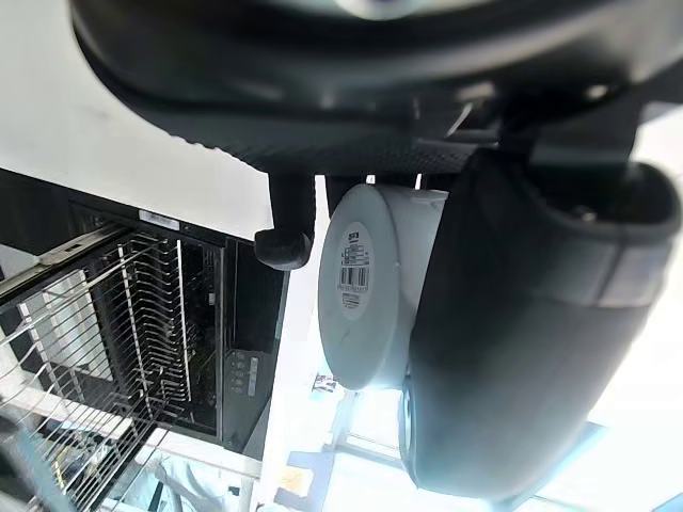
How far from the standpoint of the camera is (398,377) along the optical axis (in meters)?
0.082

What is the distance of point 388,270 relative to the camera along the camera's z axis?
0.264 feet

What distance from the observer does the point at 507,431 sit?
0.203ft

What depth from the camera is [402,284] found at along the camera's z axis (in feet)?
0.252

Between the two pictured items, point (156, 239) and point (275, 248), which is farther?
point (156, 239)

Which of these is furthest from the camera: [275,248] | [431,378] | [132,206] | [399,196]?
[132,206]

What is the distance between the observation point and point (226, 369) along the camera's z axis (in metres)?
0.620

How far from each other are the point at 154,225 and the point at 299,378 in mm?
330

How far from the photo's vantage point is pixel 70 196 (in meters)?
0.472

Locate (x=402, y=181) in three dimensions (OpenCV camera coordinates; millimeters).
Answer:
(16, -32, 114)

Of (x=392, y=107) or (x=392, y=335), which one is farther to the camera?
(x=392, y=335)

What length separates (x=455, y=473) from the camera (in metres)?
0.071

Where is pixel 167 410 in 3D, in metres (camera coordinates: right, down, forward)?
(-0.444, 0.323, 0.743)

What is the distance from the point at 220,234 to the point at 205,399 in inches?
16.66

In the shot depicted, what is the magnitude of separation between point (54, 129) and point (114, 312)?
1.040 ft

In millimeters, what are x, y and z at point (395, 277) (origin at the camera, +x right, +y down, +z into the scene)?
(9, 1, 78)

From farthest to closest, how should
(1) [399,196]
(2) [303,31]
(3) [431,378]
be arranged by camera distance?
1. (1) [399,196]
2. (3) [431,378]
3. (2) [303,31]

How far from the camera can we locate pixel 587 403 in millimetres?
58

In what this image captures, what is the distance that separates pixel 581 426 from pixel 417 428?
32 mm

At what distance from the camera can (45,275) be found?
37.9cm

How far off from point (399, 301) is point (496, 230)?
3.2 centimetres

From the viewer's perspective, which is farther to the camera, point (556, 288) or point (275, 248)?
point (275, 248)

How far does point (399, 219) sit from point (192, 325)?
1.974ft
